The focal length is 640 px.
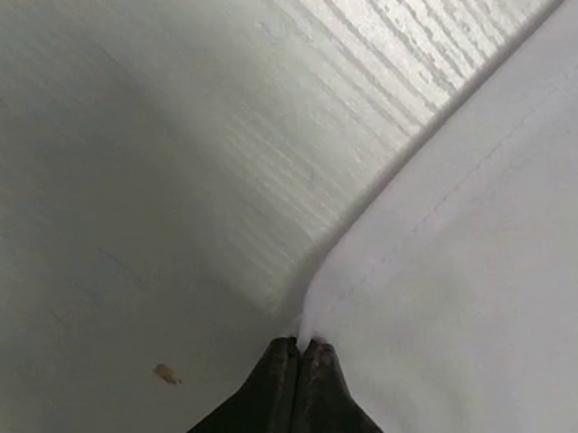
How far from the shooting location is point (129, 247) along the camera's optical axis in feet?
0.46

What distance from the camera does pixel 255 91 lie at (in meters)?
0.13

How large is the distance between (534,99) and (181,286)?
88 millimetres

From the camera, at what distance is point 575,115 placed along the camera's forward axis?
0.14m

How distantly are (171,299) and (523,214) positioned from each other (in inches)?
3.26

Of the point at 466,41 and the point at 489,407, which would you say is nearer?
the point at 466,41

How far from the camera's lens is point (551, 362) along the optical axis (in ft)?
0.51

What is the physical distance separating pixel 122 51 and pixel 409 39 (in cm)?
5.7

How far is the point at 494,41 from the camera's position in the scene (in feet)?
0.44

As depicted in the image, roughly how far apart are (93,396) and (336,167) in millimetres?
78

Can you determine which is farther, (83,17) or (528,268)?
(528,268)

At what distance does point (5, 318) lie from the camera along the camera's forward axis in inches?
5.60

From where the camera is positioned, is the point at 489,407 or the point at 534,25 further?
the point at 489,407

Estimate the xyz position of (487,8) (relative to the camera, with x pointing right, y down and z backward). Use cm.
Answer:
(4.1, -4.2, -13.3)

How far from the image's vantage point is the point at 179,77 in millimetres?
132

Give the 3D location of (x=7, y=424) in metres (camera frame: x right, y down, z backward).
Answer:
(-0.066, 0.049, -0.149)

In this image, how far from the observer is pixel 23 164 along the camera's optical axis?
13.4 cm

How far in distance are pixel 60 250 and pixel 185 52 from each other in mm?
49

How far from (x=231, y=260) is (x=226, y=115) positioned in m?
0.03

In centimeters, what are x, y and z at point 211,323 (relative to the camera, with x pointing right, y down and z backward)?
(-1.8, 2.5, -14.6)

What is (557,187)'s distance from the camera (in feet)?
0.47
